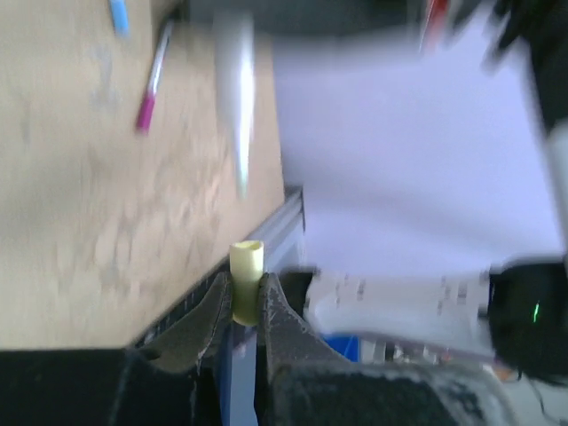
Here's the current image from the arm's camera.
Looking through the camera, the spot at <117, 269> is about 37.8 centimeters away.
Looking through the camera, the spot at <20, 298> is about 29.1 centimeters away.
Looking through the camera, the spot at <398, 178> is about 67.6 centimeters away.
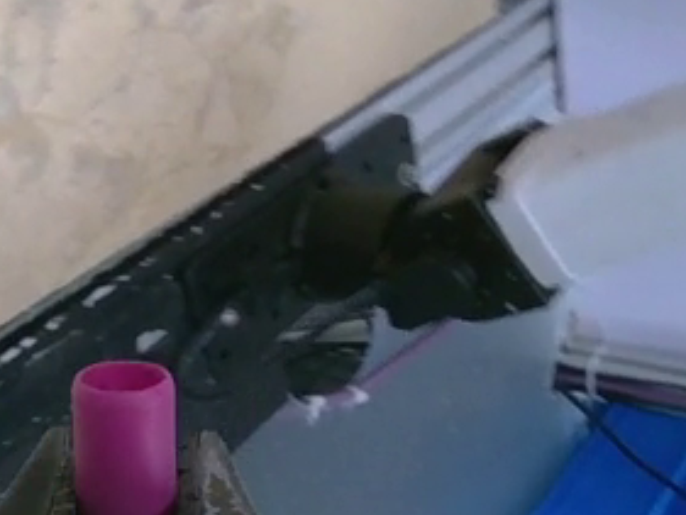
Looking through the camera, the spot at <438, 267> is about 48.1 centimeters away.
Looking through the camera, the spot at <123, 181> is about 47.4 centimeters away.
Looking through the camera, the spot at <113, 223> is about 47.2 centimeters away.
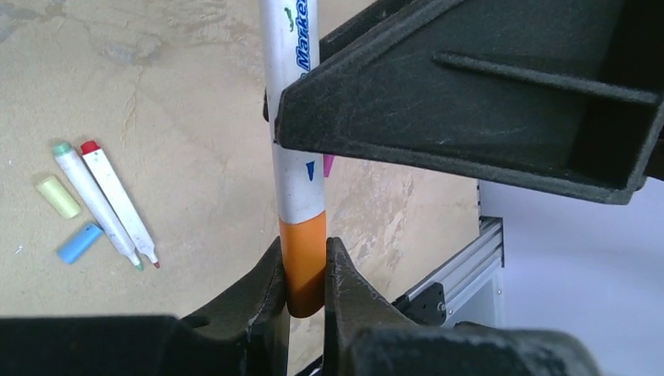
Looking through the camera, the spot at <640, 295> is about 58.0 centimeters away.
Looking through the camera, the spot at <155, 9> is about 30.4 centimeters away.
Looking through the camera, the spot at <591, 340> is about 66.2 centimeters away.
